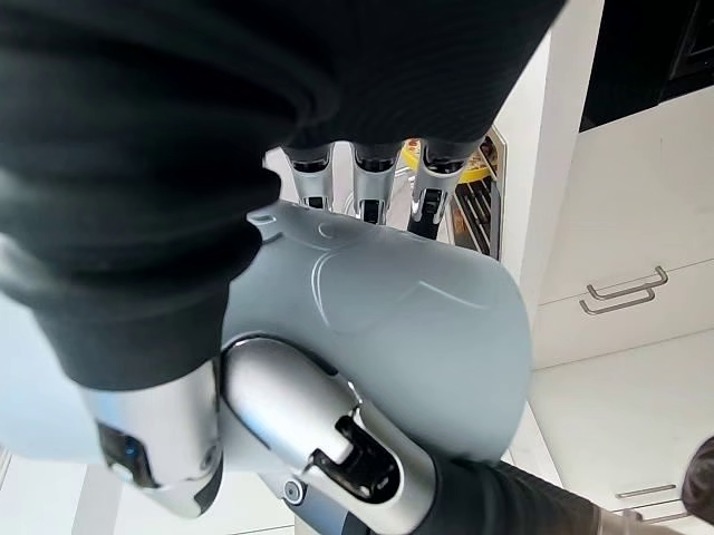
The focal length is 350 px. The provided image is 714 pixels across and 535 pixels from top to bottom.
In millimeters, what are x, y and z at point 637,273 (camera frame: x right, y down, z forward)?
(542, -25, 635)

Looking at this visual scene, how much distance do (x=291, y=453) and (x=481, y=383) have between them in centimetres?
5.8

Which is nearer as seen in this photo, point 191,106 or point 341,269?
point 191,106

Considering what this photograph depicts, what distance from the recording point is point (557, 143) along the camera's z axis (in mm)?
354

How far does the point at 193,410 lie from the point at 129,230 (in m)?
0.04

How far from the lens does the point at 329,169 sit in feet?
0.49

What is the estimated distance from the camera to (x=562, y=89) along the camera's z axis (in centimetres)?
31.1

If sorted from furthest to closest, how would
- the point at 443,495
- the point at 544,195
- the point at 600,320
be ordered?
the point at 600,320
the point at 544,195
the point at 443,495

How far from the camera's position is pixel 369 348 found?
9.5 cm

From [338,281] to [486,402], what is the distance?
5.6cm

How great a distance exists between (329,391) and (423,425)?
0.04 meters

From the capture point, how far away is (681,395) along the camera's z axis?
33.92 inches

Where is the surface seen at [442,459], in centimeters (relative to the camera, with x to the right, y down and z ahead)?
(2.9, 4.8, 9.7)

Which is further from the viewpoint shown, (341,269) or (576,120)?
(576,120)

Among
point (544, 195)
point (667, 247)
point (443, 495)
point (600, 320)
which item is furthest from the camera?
point (600, 320)

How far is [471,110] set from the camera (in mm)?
75

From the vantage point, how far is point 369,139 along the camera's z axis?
8.6 centimetres

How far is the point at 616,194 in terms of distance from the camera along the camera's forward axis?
1.518 ft

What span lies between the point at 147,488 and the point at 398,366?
6.5 cm

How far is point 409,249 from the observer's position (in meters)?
0.11

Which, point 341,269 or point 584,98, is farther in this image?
point 584,98

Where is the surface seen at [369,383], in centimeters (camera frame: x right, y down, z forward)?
(0.9, 2.7, 9.6)

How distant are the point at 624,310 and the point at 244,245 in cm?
93.6
